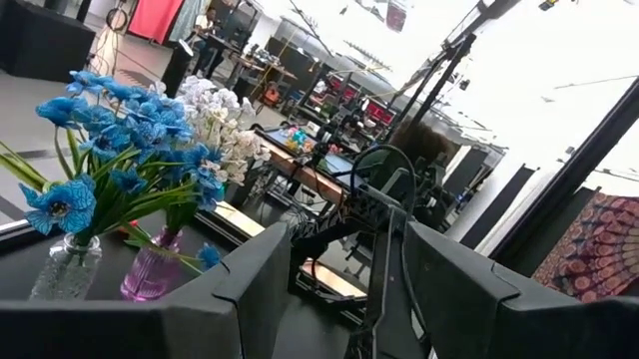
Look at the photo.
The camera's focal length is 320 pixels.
Query: The blossom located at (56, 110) to the right of the gripper? Return a boolean.
Result: False
Query: If the gripper heads right from where it is now, is it moving away from the vase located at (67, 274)? Return a boolean.
Result: True
Query: Is the gripper's fingertip position short of the blossom after moving 11 cm forward? Return a boolean.
Result: True
Query: which way vertically in the image should the gripper go to back away from the vase, down or up?
Result: Up
Query: Would the fingertips undershoot the level of the vase were the gripper moved 9 cm forward along its axis? Return a boolean.
Result: True
